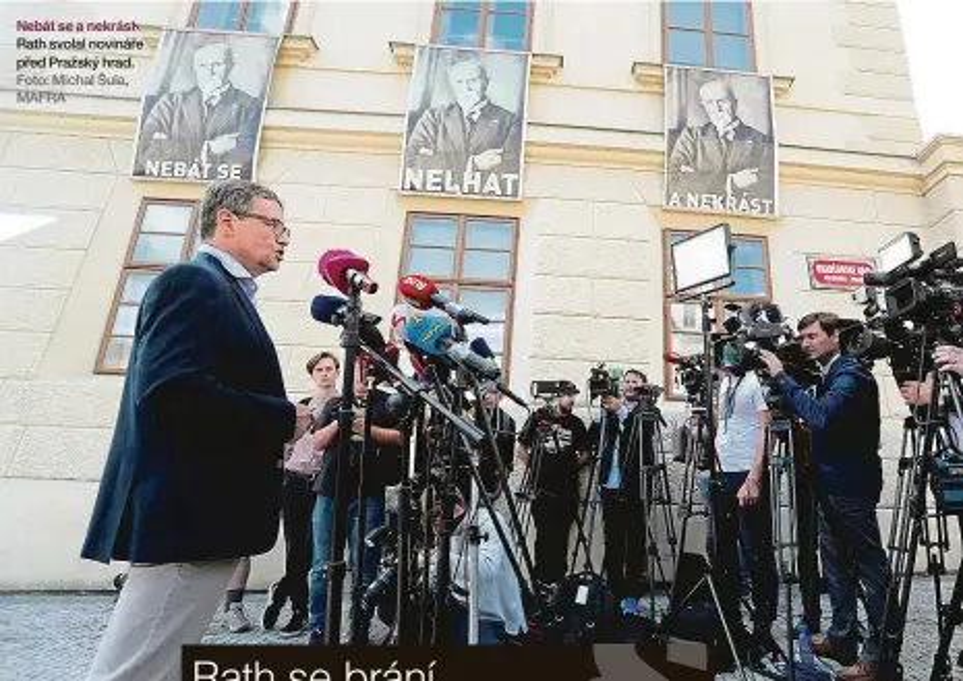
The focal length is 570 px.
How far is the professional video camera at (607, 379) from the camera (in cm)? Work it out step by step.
Opposite edges: (603, 362), (603, 397)
Actual size across the line of sight: about 24.3 cm
Size in pixels = 397 - 362 = 35 px
Depth = focal length * actual size / size in pixels = 570 * 24.3 / 35 = 395.7 cm
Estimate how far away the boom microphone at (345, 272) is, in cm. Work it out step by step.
Opposite edges: (317, 270), (369, 270)
Actual size across the line of sight: about 17.5 cm
Size in pixels = 369 - 317 = 52 px
Depth = focal length * actual size / size in pixels = 570 * 17.5 / 52 = 191.8 cm
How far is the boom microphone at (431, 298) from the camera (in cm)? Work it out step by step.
Opposite edges: (407, 274), (483, 325)
Actual size across the line of sight: about 32.6 cm
Size in pixels = sqrt((483 - 407)^2 + (325 - 274)^2) = 92 px
Depth = focal length * actual size / size in pixels = 570 * 32.6 / 92 = 202.0 cm
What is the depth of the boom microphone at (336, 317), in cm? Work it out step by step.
Opposite edges: (310, 305), (385, 342)
Actual size across the line of sight: about 27.8 cm
Size in pixels = sqrt((385 - 310)^2 + (342 - 305)^2) = 84 px
Depth = focal length * actual size / size in pixels = 570 * 27.8 / 84 = 188.6 cm
